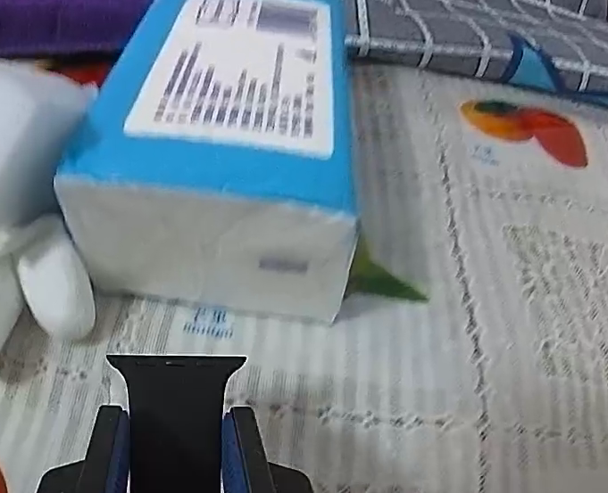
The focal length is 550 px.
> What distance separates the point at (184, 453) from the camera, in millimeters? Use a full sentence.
From the viewpoint of this photo, the point at (184, 453) is 109 millimeters away.
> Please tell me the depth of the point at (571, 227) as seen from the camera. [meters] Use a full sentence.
The distance from the camera to the point at (571, 227) is 0.249 meters.
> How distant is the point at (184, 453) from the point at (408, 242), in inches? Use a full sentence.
The 3D distance between the point at (408, 242) and the point at (184, 453) comes to 5.6 inches.
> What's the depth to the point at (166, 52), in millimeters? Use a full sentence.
Seen from the camera, the point at (166, 52) lies at a depth of 193 millimeters.
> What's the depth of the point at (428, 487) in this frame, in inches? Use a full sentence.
Looking through the camera, the point at (428, 487) is about 6.2 inches away.
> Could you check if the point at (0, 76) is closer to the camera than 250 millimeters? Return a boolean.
True
